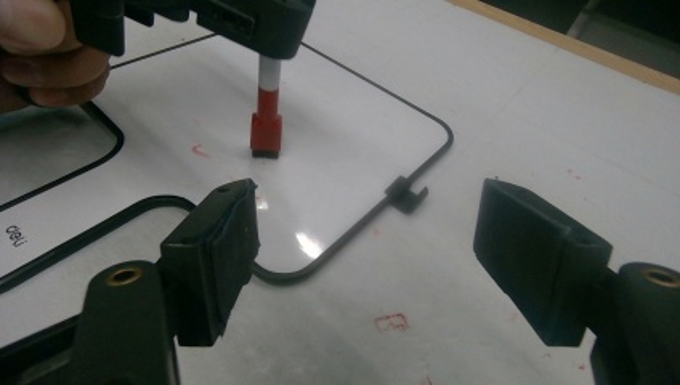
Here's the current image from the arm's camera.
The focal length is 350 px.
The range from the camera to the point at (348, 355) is 13.8 cm.
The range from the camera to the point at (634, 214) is 20.8 cm.
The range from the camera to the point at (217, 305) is 7.2 cm.
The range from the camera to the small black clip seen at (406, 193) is 19.2 cm.
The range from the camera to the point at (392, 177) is 20.0 cm.
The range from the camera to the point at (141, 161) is 18.6 cm.
